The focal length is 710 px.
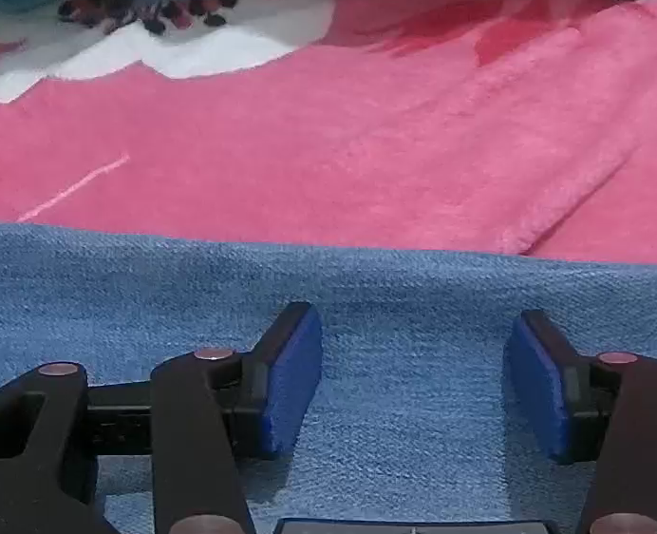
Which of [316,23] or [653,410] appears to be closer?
[653,410]

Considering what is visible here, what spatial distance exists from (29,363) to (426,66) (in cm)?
19.9

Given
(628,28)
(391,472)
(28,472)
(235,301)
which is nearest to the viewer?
(28,472)

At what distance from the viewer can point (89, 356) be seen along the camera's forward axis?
164mm

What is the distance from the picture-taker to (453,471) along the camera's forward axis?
0.136 m

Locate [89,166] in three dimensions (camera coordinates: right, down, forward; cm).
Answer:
(-9.1, -3.5, 25.8)

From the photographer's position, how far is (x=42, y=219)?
233 millimetres

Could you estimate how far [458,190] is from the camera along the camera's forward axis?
0.221 meters

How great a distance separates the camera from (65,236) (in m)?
0.178

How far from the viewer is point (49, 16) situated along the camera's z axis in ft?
1.216

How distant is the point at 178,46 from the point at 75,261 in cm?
18.3

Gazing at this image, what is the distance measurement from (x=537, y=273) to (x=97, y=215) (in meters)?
0.149

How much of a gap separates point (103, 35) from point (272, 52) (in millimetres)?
97

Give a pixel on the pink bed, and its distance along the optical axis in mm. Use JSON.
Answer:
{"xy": [414, 125], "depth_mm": 252}

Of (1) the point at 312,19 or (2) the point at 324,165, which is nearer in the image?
(2) the point at 324,165

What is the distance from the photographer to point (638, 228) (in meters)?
0.198

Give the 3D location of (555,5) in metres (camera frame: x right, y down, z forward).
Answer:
(0.108, -0.124, 0.312)

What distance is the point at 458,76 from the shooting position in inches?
10.88
